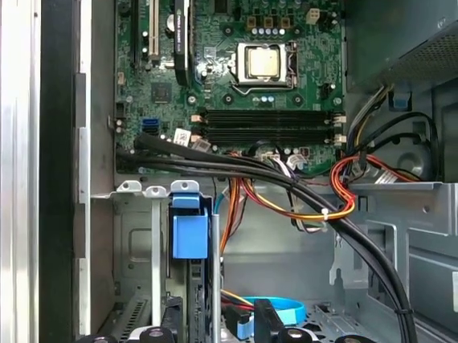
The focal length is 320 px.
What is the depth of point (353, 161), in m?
0.343
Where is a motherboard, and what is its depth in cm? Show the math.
Location: (226, 69)
Opposite edges: (116, 79), (342, 79)
Size in the image = 342 - 116 = 226 px
True size ≈ 24.4 cm
Distance from the camera = focal length · true size / size in the image = 320 · 24.4 / 226 = 34.5 cm
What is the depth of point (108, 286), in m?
0.310
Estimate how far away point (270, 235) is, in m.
0.354
